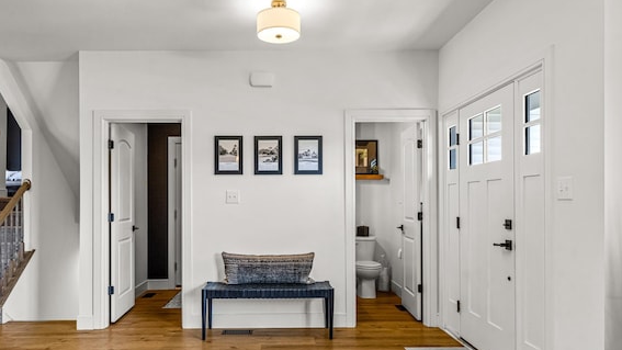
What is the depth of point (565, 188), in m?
2.250
